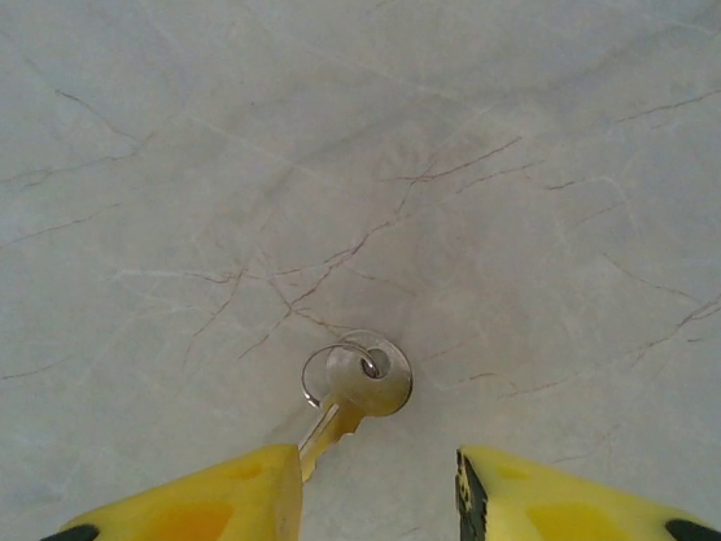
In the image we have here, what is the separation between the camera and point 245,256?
11.1 centimetres

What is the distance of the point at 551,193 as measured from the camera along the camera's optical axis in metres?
0.10

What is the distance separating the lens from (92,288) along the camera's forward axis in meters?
0.12

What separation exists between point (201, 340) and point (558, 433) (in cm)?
8.2

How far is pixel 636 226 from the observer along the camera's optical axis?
0.10 meters

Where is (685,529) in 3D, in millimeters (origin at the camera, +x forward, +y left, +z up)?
(61, -40, -32)

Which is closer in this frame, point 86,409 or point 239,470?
point 239,470

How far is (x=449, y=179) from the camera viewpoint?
0.342 feet

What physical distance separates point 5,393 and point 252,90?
0.305ft

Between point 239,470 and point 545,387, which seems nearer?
point 239,470

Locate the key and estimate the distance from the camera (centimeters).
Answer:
(354, 388), 11.3 centimeters

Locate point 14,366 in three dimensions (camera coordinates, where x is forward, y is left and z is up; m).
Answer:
(0.121, 0.082, -0.023)

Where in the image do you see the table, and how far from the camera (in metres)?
(546,162), 0.102 metres

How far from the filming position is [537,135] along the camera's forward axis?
3.98 inches

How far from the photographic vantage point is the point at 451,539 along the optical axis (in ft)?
0.38

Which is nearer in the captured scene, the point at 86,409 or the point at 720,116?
the point at 720,116

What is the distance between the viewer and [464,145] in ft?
0.34

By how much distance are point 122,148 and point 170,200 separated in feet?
0.05

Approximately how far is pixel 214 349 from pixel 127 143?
0.05 m
